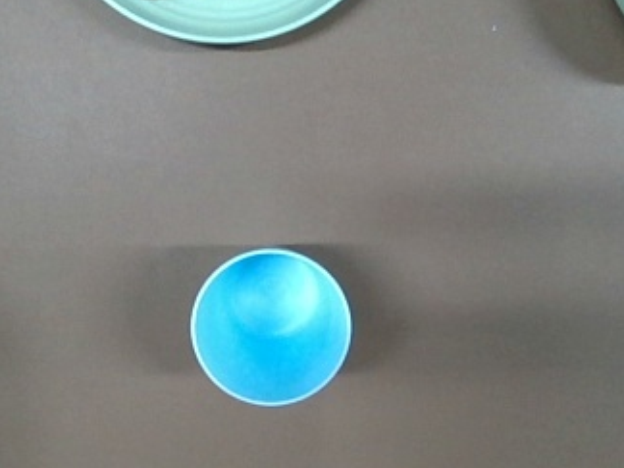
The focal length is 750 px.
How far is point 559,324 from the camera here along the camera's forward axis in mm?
449

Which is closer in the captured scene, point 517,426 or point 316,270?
point 316,270

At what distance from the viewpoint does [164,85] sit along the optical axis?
16.57 inches

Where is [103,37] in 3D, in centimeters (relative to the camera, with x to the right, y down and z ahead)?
(-11.9, -11.1, 41.6)

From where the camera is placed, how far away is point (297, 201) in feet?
1.421

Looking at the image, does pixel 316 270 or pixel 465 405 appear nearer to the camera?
pixel 316 270

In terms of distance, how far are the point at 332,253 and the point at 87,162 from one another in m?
0.151

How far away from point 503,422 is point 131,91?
0.294 meters

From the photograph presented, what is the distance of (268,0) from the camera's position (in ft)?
1.343

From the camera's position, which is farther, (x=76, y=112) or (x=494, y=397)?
(x=494, y=397)

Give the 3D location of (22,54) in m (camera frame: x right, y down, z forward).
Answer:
(-0.165, -0.102, 0.415)

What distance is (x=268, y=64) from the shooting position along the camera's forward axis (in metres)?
0.422

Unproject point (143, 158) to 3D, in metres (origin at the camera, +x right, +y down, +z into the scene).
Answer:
(-0.098, -0.043, 0.426)

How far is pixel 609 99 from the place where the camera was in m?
0.434

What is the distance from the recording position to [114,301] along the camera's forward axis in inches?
17.16

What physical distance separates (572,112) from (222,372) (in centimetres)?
24.5

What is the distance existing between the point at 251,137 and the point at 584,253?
0.672 feet

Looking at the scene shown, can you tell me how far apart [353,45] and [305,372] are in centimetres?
18.4

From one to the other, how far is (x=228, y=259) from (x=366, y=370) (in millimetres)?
106

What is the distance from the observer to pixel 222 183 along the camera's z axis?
0.430 metres

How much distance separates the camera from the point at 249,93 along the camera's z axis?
0.424 meters
